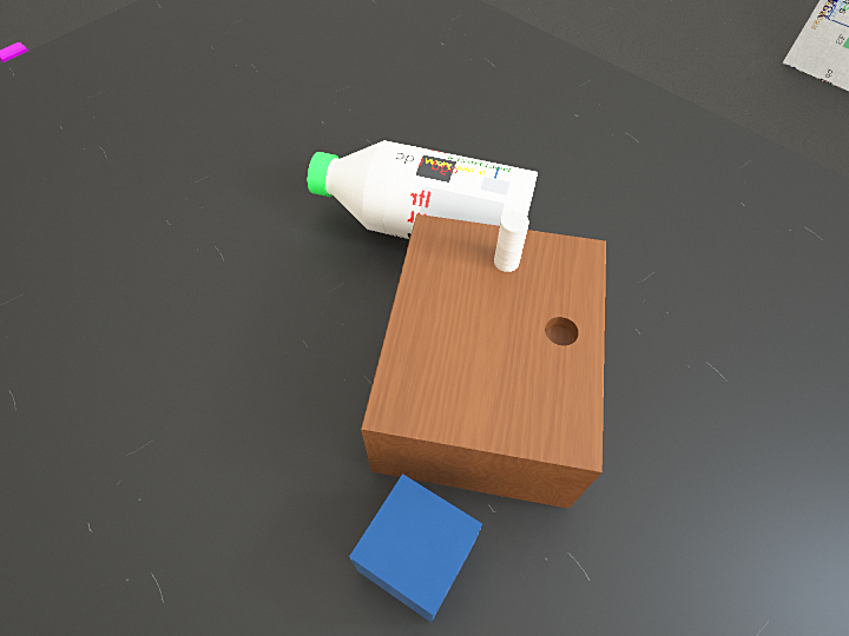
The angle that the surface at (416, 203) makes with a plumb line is 37°.
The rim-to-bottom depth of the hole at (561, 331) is 0.9 cm.
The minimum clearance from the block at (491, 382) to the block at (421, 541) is 1.1 cm.
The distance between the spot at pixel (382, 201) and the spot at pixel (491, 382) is 15.6 cm.
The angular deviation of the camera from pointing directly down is 32°.
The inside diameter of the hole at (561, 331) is 1.8 cm.
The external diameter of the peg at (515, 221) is 1.4 cm.
